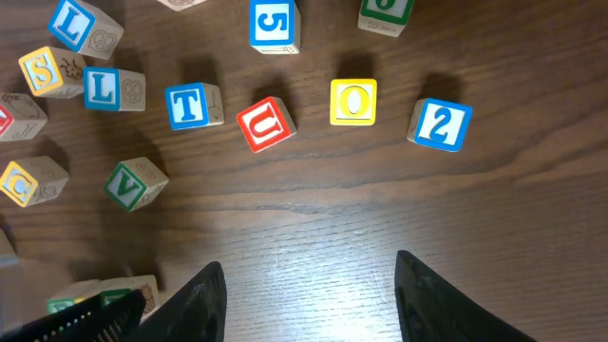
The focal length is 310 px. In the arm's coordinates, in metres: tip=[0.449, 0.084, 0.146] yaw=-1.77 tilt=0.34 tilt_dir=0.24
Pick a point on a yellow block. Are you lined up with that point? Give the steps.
Yellow block: at (353, 91)
Going straight down, the gripper lands at: (330, 190)
Offset right in the image ≈ 0.016 m
Offset up in the image ≈ 0.073 m
Image right, in the arm's axes = (cos(yaw), sin(yaw)) = (cos(-1.77), sin(-1.77)) = (-0.198, -0.980)
Image up, in the arm's axes = (-sin(yaw), cos(yaw)) = (0.980, -0.198)
Move = offset right * image right + offset up * image up = 0.016 * (-0.198, -0.980) + 0.073 * (0.980, -0.198) = (0.068, -0.030) m
Goal = tip + move = (0.449, 0.084) + (0.068, -0.030) = (0.517, 0.054) m
Distance to move = sqrt(0.068^2 + (-0.030)^2) = 0.074 m
Lined up (within 0.02 m)? 0.074 >= 0.02, so no
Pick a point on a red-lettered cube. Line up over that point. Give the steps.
Red-lettered cube: at (264, 120)
Going straight down, the gripper lands at: (330, 190)
Offset right in the image ≈ -0.045 m
Offset up in the image ≈ 0.054 m
Image right, in the arm's axes = (cos(yaw), sin(yaw)) = (cos(-1.77), sin(-1.77)) = (-0.198, -0.980)
Image up, in the arm's axes = (-sin(yaw), cos(yaw)) = (0.980, -0.198)
Move = offset right * image right + offset up * image up = -0.045 * (-0.198, -0.980) + 0.054 * (0.980, -0.198) = (0.062, 0.033) m
Goal = tip + move = (0.449, 0.084) + (0.062, 0.033) = (0.511, 0.117) m
Distance to move = sqrt(0.062^2 + 0.033^2) = 0.070 m
Lined up already (within 0.02 m)? 0.070 >= 0.02, so no
